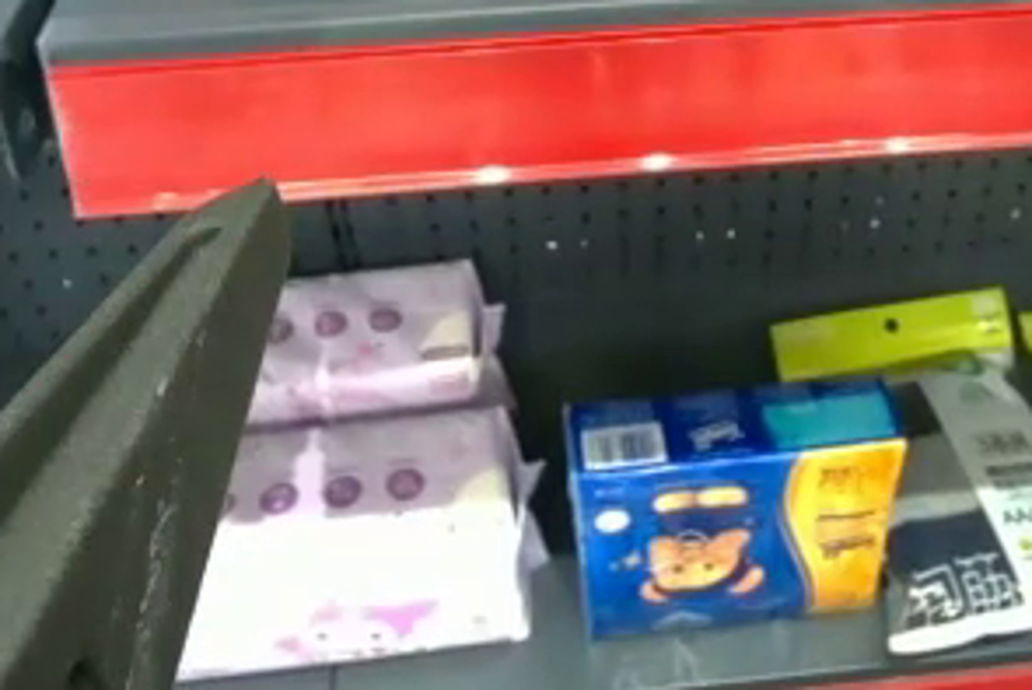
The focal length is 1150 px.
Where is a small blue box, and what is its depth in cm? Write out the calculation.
Position in the image: (732, 513)
Edges: (573, 523), (894, 491)
Size in the image = sqrt((894 - 573)^2 + (523 - 491)^2) = 323 px
Real size ≈ 15.9 cm
Depth = focal length * real size / size in the image = 1150 * 15.9 / 323 = 56.6 cm
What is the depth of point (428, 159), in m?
0.32
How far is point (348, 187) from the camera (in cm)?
31.9
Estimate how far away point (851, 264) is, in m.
0.79
